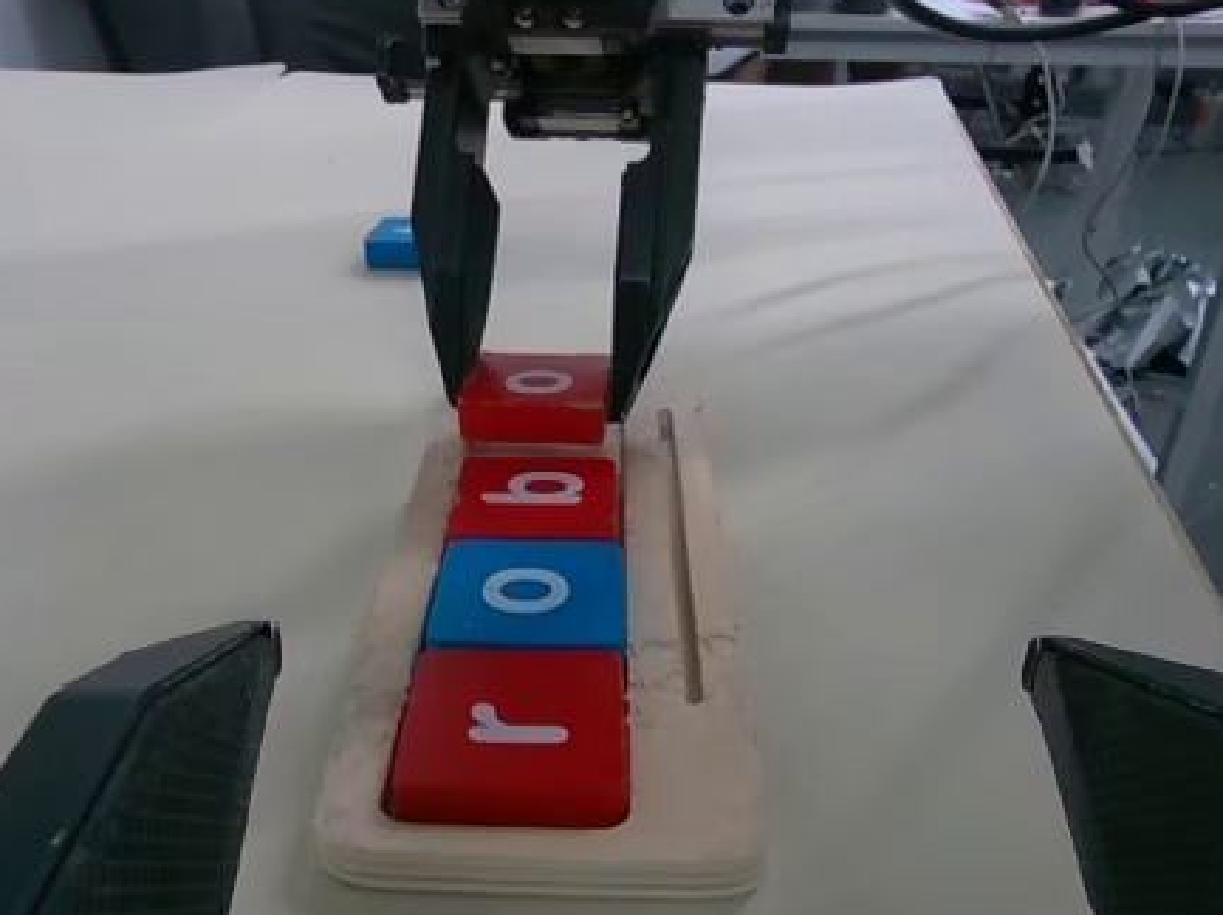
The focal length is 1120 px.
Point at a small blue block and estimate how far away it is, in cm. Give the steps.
Position in the image: (549, 594)
Edges: (437, 592), (626, 597)
Size in pixels = sqrt((626 - 437)^2 + (597 - 592)^2) = 189 px
Physical size ≈ 3.2 cm
Distance = focal length * physical size / size in pixels = 1120 * 3.2 / 189 = 19.0 cm
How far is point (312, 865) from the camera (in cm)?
16.0
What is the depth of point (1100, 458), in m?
0.26
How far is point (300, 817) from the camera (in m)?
0.17
